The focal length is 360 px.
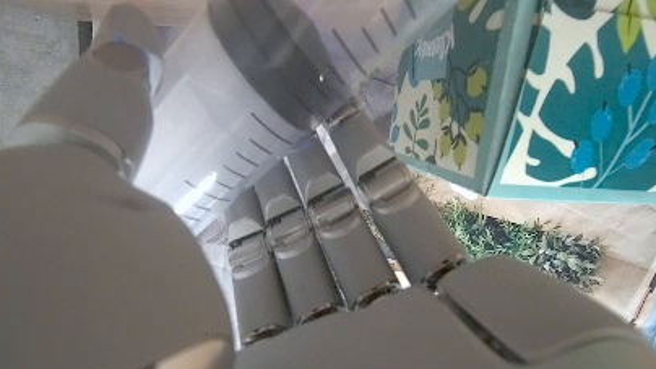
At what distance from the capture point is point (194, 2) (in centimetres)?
49.6

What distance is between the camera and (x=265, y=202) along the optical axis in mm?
119

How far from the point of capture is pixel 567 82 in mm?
157

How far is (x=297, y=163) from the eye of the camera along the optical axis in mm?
120

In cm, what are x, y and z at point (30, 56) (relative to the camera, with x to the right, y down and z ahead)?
(-60.3, -23.5, 73.5)

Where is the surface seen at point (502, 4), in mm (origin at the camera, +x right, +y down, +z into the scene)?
(70, -66, 158)

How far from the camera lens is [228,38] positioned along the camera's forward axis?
0.102 m

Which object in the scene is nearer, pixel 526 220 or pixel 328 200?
pixel 328 200

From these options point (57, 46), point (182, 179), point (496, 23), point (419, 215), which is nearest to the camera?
point (419, 215)

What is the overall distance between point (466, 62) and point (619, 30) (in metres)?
0.056

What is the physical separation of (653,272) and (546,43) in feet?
1.832

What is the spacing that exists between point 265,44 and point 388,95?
0.562m

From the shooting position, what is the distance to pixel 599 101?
0.163m

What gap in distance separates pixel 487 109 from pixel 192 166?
0.404 feet

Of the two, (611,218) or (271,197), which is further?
(611,218)

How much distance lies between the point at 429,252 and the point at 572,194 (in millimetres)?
121

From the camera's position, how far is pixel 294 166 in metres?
0.121

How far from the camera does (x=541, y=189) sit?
16.8cm

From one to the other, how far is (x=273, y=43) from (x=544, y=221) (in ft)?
1.934

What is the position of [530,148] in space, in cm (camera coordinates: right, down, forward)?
(8.6, -1.3, 16.1)

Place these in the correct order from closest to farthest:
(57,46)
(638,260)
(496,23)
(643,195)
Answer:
(496,23)
(643,195)
(638,260)
(57,46)

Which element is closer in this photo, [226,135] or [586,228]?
[226,135]

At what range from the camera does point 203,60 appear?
0.105 m
